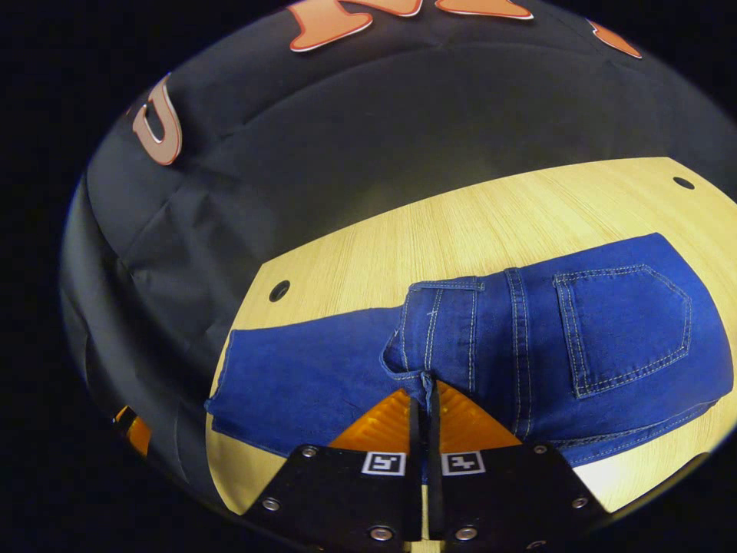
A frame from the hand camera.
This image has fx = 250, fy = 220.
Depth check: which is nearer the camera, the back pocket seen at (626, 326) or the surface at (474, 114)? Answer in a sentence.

When the back pocket seen at (626, 326) and the surface at (474, 114) are compared by distance to the camera, the closer is the back pocket seen at (626, 326).

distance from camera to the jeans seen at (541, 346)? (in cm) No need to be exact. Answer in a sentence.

From where the picture was taken, the jeans seen at (541, 346) is about 13 cm away.

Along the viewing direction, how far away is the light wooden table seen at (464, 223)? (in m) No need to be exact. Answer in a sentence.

In this image, the depth of the light wooden table seen at (464, 223) is roughly 0.33 m.

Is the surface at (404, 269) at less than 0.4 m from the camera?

Yes.

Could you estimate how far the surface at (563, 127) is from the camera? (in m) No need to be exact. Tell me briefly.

The depth of the surface at (563, 127) is 0.24 m.

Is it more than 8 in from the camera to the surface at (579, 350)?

No.

